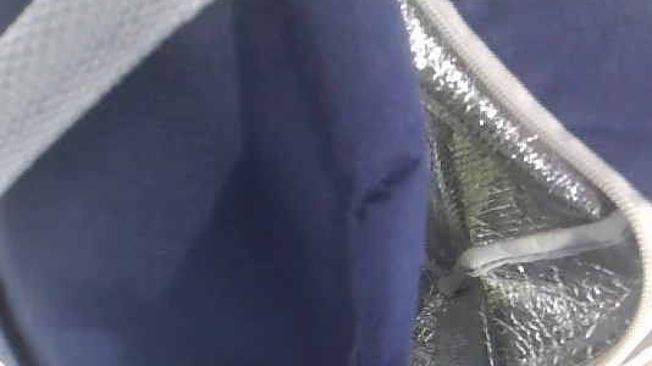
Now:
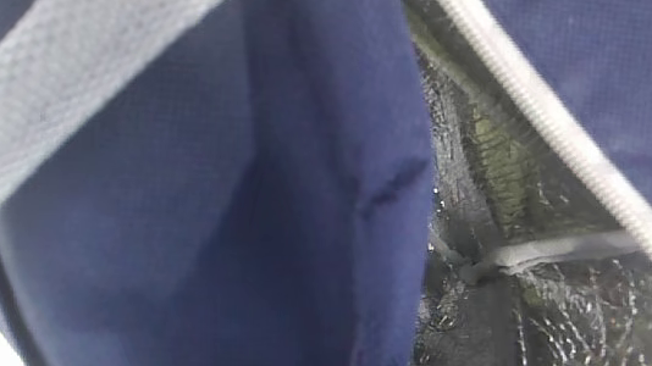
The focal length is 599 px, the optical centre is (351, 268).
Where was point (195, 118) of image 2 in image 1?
[174, 121]
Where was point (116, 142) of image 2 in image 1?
[95, 142]
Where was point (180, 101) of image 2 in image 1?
[158, 104]
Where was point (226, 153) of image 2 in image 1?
[204, 155]
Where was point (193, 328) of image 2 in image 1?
[169, 328]
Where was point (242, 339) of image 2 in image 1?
[218, 339]
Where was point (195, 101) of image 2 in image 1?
[174, 104]
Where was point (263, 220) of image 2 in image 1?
[240, 221]
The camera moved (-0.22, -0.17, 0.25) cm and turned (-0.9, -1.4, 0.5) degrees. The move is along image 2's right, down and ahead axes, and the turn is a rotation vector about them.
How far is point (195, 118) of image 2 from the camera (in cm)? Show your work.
Same point in image 1: (174, 121)
Lens distortion: small
Corrected for the turn = (174, 121) rotated by (0.9, 1.4, -0.5) degrees = (188, 114)
Parallax in x = 188 - 195 = -7 px, too small to triangulate
Depth: about 12.1 cm
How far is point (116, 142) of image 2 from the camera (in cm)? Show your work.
Same point in image 1: (95, 142)
Lens distortion: small
Corrected for the turn = (95, 142) rotated by (0.9, 1.4, -0.5) degrees = (110, 136)
Parallax in x = 110 - 116 = -6 px, too small to triangulate
Depth: about 11.9 cm
